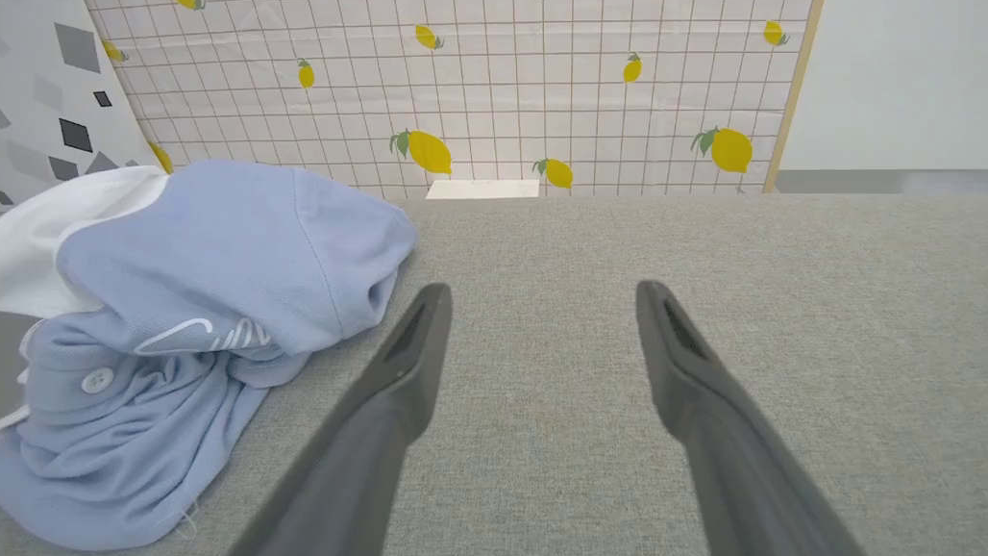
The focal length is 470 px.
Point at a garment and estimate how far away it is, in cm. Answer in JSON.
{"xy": [201, 272], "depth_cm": 20.4}
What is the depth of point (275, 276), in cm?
22.0
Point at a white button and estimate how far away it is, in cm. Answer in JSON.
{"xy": [98, 380], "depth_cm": 19.2}
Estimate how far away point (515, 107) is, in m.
0.859
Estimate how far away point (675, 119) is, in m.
0.861
